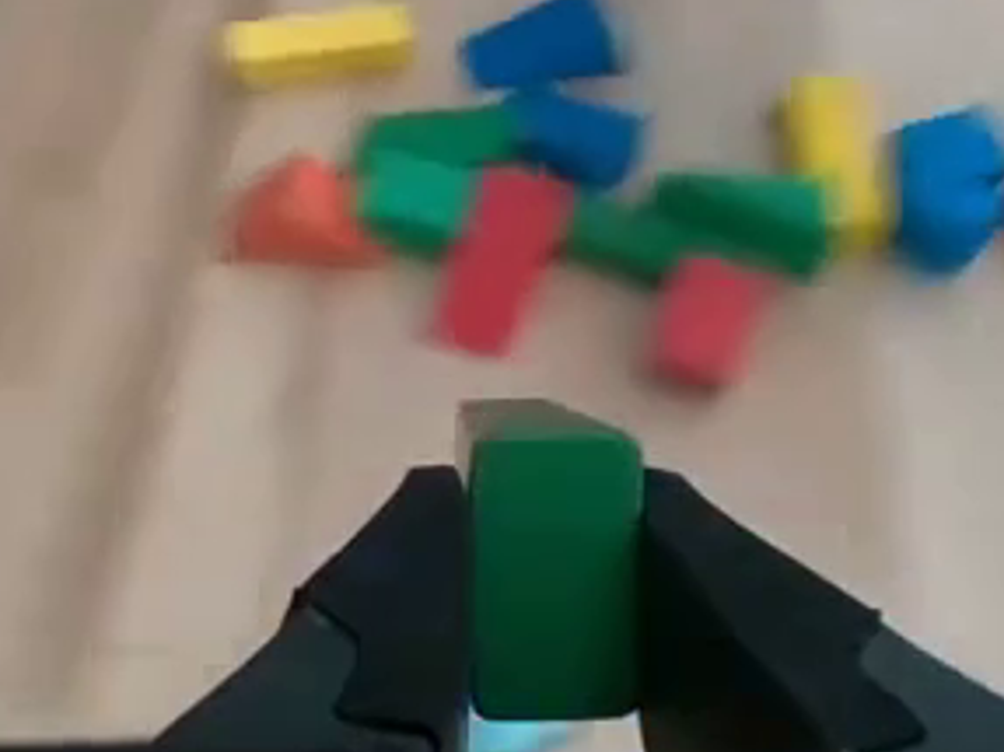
Suppose the red cube near (715,292) leans over sideways onto the yellow block near (341,40). Which side of the red cube near (715,292) should be propped, right or left, camera's view?
left

If the camera image is displayed rotated a half-turn, which side, left or right, would the yellow block near (341,40) be on relative to the red cube near (715,292)?
right

Cropping slivers off the image's upper edge, which object is lost sooner, the red cube near (715,292) or the yellow block near (341,40)?
the yellow block

